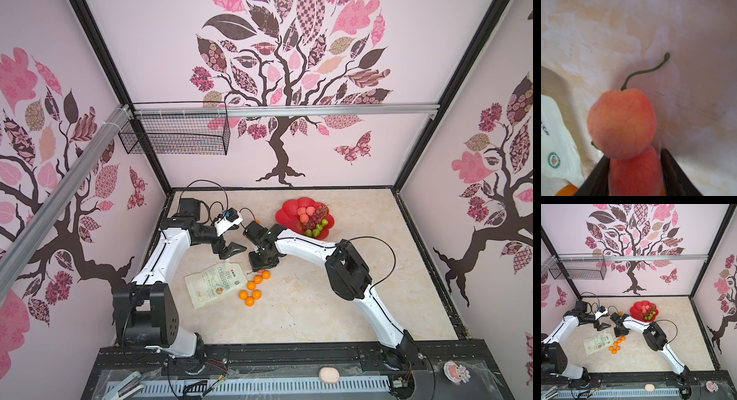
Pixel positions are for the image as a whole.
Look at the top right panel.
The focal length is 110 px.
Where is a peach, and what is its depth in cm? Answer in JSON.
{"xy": [635, 174], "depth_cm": 6.7}
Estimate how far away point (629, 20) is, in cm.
7.2
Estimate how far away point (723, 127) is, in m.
0.078
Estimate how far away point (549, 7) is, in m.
0.082
